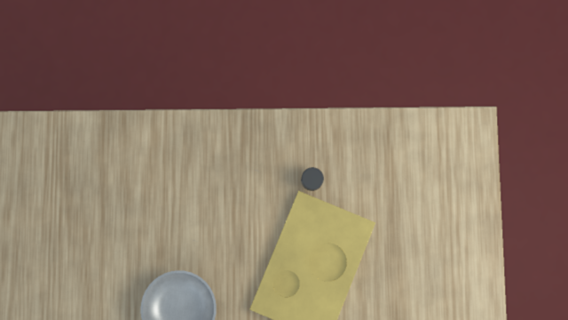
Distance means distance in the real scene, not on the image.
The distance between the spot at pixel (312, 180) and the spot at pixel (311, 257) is 0.109 m.
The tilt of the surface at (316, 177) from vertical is 90 deg.
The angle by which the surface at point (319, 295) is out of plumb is 90 deg.
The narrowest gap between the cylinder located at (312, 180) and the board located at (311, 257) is 0.006 m.
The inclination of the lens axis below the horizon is 83 deg.
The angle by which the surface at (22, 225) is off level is 0 deg.
